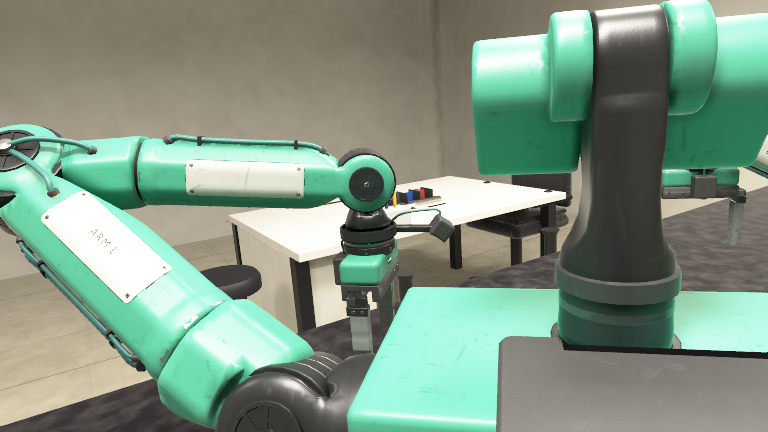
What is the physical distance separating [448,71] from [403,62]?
619 millimetres

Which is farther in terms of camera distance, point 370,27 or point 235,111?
point 370,27

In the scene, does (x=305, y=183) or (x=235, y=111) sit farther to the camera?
(x=235, y=111)

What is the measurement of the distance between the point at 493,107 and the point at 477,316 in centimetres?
16.2

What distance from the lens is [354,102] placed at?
645.6cm

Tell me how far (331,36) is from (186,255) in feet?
10.002

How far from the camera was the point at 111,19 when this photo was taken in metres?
4.948

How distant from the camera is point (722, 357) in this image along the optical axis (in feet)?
0.677

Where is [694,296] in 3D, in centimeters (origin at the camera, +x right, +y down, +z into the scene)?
(24.5, 6.4, 40.6)

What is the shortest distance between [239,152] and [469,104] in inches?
248.79

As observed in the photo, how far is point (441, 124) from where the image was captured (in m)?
7.175

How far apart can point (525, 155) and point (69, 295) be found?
1.440ft

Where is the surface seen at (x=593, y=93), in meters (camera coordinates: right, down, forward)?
(0.120, -0.070, 0.294)

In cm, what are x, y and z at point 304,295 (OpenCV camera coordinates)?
(-37.3, 37.3, 241.3)

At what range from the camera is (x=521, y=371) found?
20.7cm

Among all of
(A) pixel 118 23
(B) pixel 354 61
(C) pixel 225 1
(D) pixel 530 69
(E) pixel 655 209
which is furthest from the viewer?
(B) pixel 354 61

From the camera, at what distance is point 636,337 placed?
12.28 inches

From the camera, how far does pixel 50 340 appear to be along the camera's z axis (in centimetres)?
340.4

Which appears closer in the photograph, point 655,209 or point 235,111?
point 655,209

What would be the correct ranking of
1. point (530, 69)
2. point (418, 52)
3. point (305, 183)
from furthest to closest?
point (418, 52) > point (305, 183) > point (530, 69)

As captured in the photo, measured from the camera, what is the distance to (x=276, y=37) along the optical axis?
5812mm

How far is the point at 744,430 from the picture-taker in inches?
6.43

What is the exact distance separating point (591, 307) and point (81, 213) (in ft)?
1.512
